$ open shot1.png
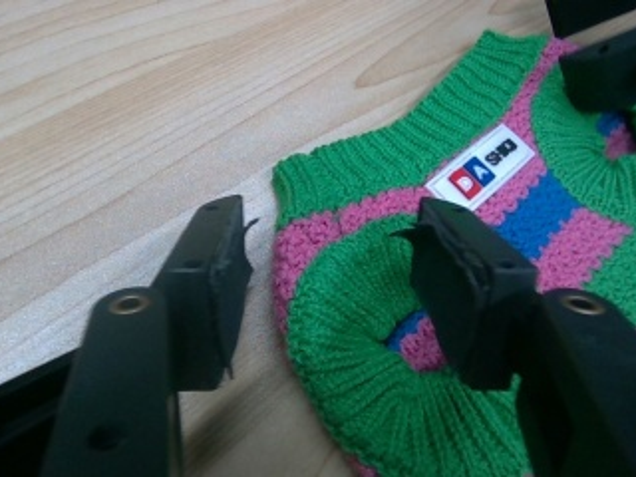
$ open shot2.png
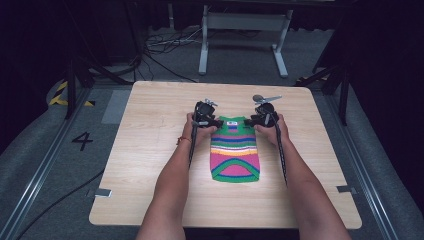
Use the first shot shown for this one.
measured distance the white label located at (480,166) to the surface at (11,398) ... 12.3 cm.
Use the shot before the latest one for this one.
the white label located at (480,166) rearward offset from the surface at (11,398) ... 6.8 cm.
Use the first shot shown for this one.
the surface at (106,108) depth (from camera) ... 12.4 cm.
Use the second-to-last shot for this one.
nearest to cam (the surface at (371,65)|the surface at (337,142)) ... The surface at (337,142).
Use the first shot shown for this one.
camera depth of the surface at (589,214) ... 13.0 cm.
